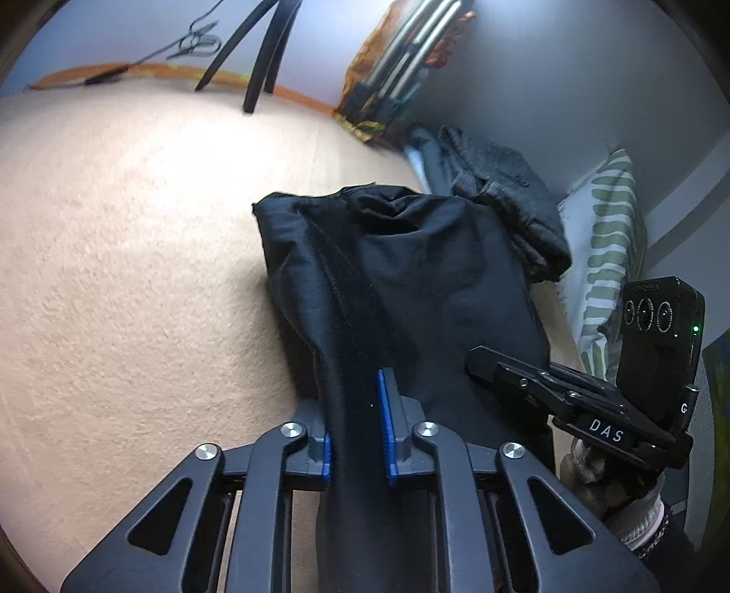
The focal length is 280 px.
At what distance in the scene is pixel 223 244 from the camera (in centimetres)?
15.6

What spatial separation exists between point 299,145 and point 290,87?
14.5cm

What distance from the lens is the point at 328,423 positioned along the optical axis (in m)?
0.087

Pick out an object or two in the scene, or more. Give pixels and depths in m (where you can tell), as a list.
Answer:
- dark grey folded garment [506,200]: 0.255 m
- beige textured bed cover [114,250]
- green-striped pillow [607,246]

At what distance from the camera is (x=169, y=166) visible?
159 mm

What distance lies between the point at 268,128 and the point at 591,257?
0.679 metres

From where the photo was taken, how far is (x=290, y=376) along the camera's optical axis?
0.138m

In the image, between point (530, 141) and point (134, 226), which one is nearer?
point (134, 226)

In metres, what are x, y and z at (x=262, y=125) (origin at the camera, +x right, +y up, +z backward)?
(-0.105, 0.190, -0.246)

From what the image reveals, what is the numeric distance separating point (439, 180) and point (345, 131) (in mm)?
149

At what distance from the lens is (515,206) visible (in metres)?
0.259

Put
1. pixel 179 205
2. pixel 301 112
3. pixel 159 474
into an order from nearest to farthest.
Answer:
pixel 159 474
pixel 179 205
pixel 301 112

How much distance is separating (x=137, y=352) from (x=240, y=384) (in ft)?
0.175

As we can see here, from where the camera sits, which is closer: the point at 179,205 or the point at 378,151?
the point at 179,205

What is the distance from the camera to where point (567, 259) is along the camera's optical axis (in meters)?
0.303

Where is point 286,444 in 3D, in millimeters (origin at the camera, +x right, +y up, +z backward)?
(-21, -39, -70)

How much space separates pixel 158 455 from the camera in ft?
0.269

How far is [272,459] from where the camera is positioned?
0.208 ft
